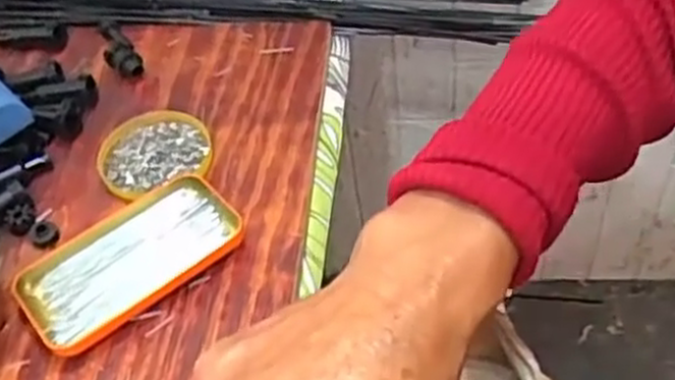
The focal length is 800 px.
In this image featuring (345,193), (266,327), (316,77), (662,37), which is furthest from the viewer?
(345,193)

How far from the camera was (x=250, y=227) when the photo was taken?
0.570 m

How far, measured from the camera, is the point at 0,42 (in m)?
0.743

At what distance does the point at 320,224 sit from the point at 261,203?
50mm

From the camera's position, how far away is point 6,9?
0.760m

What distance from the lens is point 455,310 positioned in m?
0.270

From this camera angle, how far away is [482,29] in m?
0.720

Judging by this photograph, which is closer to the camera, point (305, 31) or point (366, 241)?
point (366, 241)

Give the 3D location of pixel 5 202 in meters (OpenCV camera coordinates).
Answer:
(-0.239, 0.008, 0.589)

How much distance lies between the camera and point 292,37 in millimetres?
716

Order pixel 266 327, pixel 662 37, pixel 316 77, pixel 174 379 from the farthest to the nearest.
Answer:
pixel 316 77, pixel 174 379, pixel 662 37, pixel 266 327

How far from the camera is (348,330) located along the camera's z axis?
26.4cm

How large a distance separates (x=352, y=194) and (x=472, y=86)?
0.282 metres

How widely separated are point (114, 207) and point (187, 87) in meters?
0.143

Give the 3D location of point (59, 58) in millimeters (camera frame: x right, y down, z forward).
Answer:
(-253, -120, 735)

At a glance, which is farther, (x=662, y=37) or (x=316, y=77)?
(x=316, y=77)

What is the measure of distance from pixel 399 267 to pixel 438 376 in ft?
0.128

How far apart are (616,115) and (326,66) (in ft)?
1.368

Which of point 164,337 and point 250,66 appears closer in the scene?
point 164,337

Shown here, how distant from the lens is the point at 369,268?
281 mm

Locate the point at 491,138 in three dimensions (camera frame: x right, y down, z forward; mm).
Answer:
(57, -19, 296)

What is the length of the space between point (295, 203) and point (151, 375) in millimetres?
156

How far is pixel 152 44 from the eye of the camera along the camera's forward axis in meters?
0.723
